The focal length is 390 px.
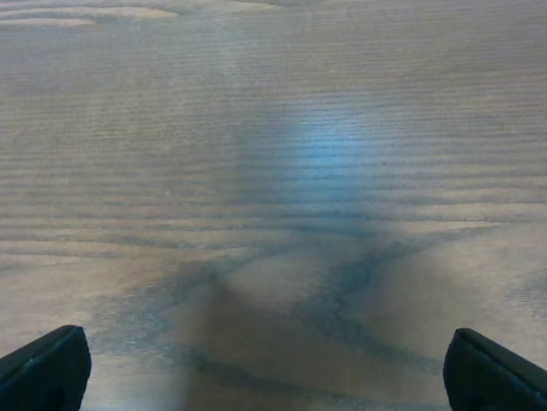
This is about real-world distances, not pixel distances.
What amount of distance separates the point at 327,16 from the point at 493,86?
0.119m

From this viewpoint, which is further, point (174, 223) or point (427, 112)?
point (427, 112)

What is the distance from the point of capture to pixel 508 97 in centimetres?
23.9

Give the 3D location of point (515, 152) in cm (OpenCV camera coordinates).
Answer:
(13.6, -3.0, 22.1)

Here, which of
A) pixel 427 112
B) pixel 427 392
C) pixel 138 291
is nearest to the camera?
pixel 427 392

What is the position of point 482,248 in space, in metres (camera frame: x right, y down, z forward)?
(0.105, 0.022, 0.197)

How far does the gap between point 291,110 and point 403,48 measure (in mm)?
91

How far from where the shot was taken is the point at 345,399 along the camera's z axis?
0.550ft

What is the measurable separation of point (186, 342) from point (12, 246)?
0.359ft

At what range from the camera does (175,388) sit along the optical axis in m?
0.170

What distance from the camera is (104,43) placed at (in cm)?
26.7

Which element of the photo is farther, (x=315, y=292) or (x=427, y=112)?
(x=427, y=112)

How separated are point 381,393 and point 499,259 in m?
0.089

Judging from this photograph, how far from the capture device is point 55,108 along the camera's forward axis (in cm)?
24.2

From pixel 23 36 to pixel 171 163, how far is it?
0.537 ft

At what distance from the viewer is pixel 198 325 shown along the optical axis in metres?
0.182

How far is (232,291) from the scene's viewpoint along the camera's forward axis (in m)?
0.189

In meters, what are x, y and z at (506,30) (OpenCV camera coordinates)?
(0.157, -0.117, 0.264)

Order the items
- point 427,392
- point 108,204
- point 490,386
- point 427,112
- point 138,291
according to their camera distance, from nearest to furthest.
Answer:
point 490,386
point 427,392
point 138,291
point 108,204
point 427,112

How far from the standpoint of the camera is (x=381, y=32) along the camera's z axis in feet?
0.871

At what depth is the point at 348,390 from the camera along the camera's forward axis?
169 millimetres

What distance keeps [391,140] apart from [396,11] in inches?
4.39
